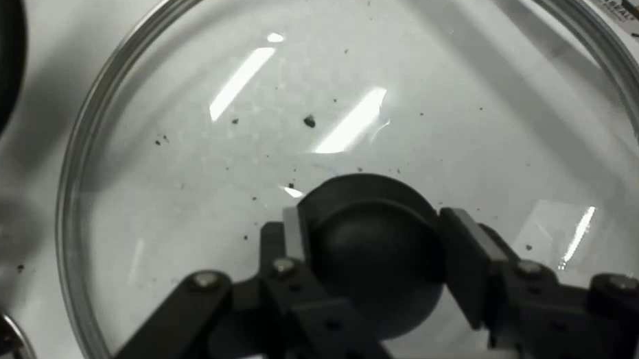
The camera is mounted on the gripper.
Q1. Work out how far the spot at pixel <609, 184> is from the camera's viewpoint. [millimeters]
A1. 260

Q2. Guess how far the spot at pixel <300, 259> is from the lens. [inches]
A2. 5.1

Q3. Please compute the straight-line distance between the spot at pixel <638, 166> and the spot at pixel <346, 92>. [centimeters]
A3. 14.9

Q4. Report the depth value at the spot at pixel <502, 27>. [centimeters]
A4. 25.4

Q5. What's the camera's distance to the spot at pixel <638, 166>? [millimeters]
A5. 261

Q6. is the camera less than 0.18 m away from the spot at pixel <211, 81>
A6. no

